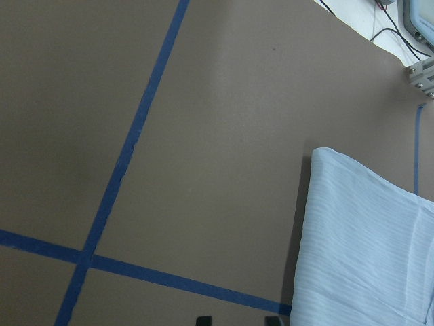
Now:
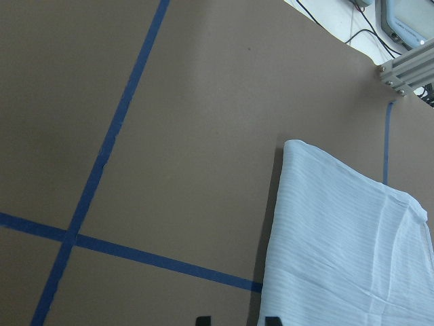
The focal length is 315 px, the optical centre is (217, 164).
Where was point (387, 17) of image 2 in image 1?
[411, 15]
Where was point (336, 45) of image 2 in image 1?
[362, 45]
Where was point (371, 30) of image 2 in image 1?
[394, 29]
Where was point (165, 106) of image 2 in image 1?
[186, 113]
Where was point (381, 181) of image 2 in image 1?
[413, 191]
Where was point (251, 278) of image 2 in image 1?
[278, 300]
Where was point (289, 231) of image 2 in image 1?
[318, 248]
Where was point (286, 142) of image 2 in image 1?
[314, 150]
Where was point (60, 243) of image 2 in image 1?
[74, 265]
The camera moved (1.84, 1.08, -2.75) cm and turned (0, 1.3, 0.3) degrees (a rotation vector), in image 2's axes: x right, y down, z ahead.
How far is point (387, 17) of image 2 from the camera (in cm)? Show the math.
Match in image 1: (411, 15)
Lens distortion: small
Without the rotation = (411, 15) rotated by (0, -1.3, -0.3) degrees = (401, 16)
Shift in x = 401 - 387 = 14 px
Pixels from centre = 401 - 217 = 184 px
Depth = (focal length * move right - pixels from centre * move ahead) / shift = (315 * 1.84 - 184 * (-2.75)) / 14 = (579.6 - (-506)) / 14 = 1085.6 / 14 = 77.5 cm
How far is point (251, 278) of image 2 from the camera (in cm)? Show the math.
Match in image 1: (278, 300)
Lens distortion: small
Without the rotation = (278, 300) rotated by (0, -1.3, -0.3) degrees = (271, 299)
Shift in y = 299 - 278 = 21 px
Pixels from centre = 299 - 164 = 135 px
Depth = (focal length * move down - pixels from centre * move ahead) / shift = (315 * 1.08 - 135 * (-2.75)) / 21 = (340.2 - (-371.25)) / 21 = 711.45 / 21 = 33.9 cm
